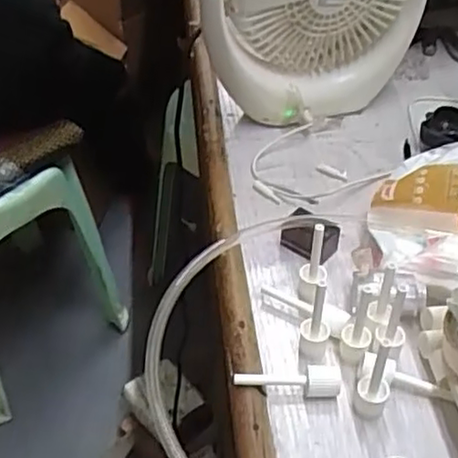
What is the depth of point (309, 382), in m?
0.406
